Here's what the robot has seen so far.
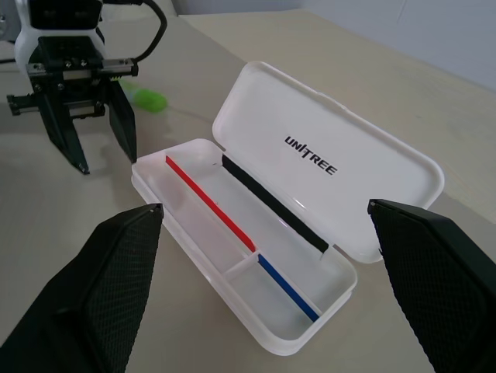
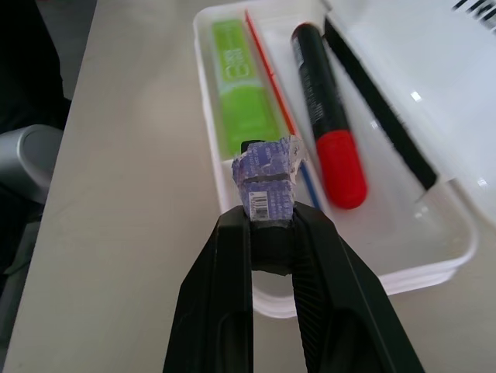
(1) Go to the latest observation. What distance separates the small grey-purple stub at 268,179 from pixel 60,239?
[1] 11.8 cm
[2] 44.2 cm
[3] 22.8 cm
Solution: [1]
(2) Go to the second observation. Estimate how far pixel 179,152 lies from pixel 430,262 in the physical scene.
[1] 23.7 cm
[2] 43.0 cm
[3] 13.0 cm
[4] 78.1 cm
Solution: [3]
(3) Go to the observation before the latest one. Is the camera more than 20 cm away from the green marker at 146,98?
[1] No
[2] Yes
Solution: [2]
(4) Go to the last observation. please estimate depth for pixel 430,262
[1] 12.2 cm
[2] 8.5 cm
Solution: [1]
